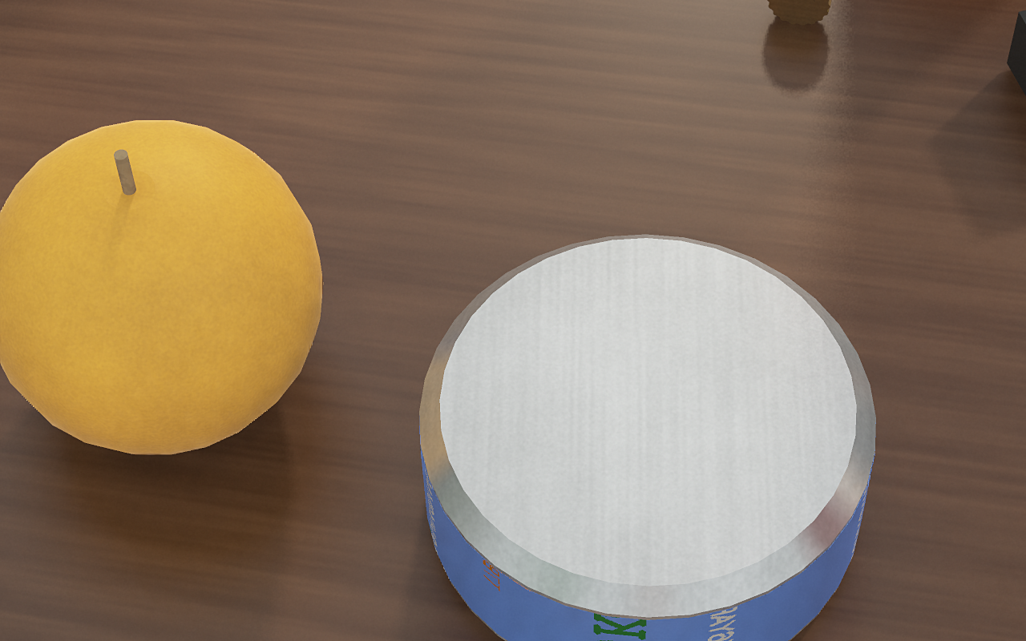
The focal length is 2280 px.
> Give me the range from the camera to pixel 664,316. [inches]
Approx. 17.1 in.
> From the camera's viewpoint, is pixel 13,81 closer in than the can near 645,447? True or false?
False.
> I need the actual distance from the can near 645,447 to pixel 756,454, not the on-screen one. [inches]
Approx. 0.8 in.
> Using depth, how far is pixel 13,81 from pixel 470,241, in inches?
Approx. 4.5 in.
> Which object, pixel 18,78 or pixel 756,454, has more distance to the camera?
Pixel 18,78.
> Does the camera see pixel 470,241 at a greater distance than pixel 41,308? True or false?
True.
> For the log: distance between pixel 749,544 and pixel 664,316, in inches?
Approx. 2.0 in.
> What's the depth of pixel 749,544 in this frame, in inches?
Approx. 15.9 in.
